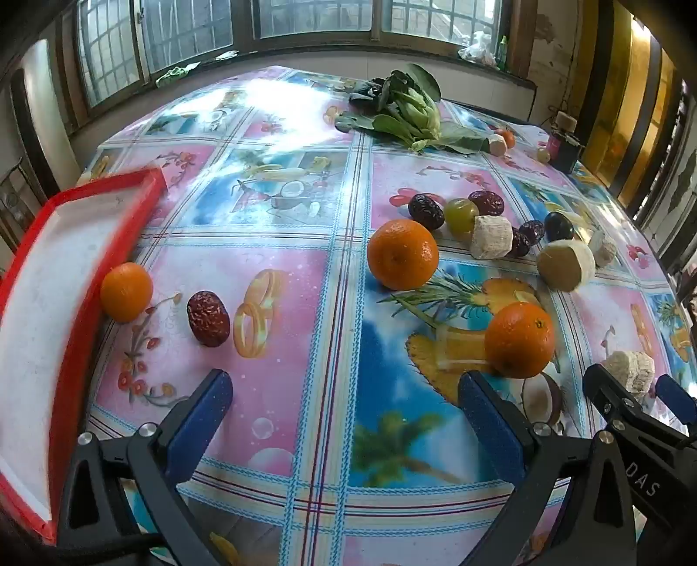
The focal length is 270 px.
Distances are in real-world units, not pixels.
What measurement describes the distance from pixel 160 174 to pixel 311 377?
199 mm

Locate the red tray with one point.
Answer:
[57,279]

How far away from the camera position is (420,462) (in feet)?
0.285

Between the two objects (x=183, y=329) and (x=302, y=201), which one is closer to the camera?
(x=183, y=329)

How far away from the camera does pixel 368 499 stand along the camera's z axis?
0.257 feet

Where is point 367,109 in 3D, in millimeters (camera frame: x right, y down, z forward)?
(28, -235, 284)

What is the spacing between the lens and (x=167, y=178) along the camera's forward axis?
20.1 cm

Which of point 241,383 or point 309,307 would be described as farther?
point 309,307

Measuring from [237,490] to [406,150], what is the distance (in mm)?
291

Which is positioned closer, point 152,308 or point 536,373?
point 536,373

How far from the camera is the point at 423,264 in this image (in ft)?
0.379

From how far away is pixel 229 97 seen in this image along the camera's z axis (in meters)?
0.263

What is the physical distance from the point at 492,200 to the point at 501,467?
0.168 meters

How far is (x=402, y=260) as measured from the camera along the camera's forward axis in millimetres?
116

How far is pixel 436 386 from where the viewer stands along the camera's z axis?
0.347ft

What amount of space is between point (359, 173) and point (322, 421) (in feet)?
0.601

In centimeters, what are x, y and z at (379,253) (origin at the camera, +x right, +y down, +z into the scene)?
(1.5, -1.8, 12.0)

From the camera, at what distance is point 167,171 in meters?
0.205
